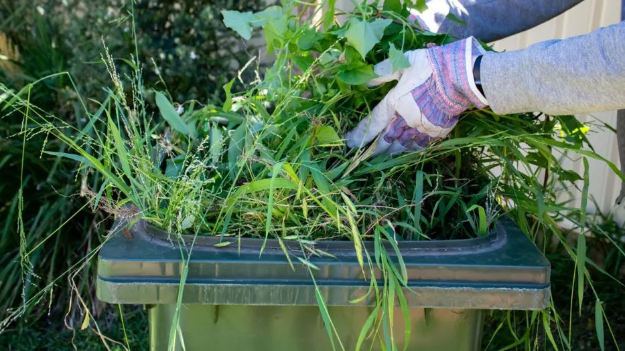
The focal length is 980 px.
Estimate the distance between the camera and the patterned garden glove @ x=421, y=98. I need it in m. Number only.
1.30

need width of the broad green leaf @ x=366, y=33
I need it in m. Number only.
0.06

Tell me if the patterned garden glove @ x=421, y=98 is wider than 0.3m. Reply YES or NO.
NO

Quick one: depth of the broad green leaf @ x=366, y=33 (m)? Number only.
1.23

